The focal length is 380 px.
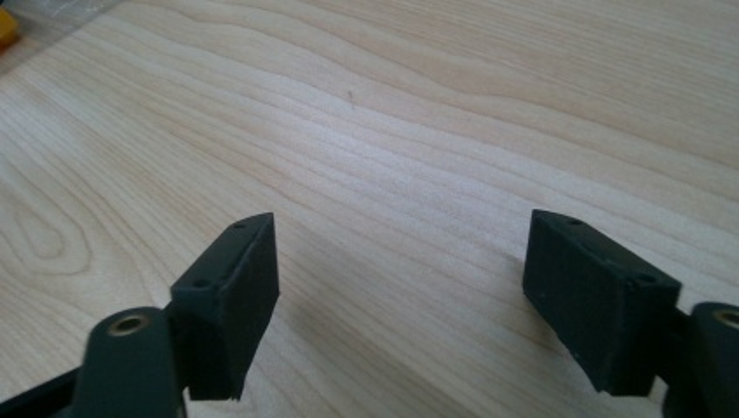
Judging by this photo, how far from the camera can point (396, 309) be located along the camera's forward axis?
4.25 inches

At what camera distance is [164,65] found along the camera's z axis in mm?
169

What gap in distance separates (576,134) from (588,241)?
0.067 metres

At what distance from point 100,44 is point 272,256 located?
169mm

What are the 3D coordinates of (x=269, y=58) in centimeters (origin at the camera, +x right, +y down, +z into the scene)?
(-4.3, -6.5, 16.2)

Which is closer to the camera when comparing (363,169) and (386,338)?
(386,338)

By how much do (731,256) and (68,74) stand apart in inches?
10.28

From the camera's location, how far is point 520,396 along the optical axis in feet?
0.310

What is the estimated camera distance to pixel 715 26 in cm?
13.8

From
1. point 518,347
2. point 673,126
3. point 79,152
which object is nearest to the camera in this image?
point 518,347

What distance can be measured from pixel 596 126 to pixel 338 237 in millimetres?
94

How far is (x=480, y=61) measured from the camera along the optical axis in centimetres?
14.5

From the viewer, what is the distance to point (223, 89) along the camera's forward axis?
157 millimetres

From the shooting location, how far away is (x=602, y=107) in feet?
0.424

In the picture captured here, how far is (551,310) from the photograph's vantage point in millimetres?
80

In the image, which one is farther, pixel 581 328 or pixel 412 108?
pixel 412 108

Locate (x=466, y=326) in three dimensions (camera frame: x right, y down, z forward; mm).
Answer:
(27, 32, 104)

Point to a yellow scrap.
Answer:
(6, 35)
